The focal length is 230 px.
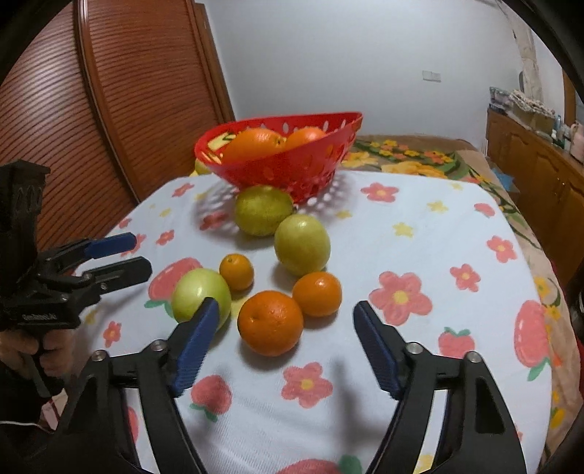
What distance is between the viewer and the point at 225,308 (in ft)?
0.553

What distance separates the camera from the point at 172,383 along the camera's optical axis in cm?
5.6

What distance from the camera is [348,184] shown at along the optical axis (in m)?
0.319

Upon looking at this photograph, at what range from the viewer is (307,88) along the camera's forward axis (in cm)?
172.6

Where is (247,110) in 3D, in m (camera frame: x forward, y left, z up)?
(2.055, 0.408, 1.377)

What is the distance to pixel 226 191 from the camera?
1.240 feet

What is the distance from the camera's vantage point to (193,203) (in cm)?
37.1

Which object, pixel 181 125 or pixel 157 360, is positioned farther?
pixel 181 125

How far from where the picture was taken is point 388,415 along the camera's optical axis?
101mm

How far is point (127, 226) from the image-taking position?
1.213ft

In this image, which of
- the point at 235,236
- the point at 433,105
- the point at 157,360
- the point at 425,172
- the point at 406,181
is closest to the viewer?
the point at 157,360

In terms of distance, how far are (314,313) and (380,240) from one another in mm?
116

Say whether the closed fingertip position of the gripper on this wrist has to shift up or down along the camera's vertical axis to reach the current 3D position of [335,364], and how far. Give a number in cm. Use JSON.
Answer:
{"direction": "down", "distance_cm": 5.1}

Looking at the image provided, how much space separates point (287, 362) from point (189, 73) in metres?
1.316

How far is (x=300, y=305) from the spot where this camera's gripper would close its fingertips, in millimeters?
35

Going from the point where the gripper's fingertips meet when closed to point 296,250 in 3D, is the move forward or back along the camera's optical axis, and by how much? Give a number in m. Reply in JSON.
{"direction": "forward", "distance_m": 0.050}

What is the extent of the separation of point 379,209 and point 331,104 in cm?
196.6

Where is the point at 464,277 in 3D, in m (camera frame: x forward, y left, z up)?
(0.162, -0.169, -0.035)

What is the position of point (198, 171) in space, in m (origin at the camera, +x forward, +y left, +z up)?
(1.006, 0.430, 0.344)

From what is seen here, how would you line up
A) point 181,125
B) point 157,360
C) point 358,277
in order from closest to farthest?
point 157,360 < point 358,277 < point 181,125

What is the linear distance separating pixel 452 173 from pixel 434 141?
1.327ft

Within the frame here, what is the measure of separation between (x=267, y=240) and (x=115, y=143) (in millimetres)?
809

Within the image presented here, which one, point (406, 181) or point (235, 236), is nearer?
point (235, 236)

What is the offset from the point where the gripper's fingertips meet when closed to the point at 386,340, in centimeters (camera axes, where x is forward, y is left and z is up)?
(-5.3, -3.8, -0.2)

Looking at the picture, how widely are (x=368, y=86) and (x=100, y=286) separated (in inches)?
85.07

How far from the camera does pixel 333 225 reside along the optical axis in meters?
0.255

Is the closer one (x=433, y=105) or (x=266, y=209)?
(x=266, y=209)
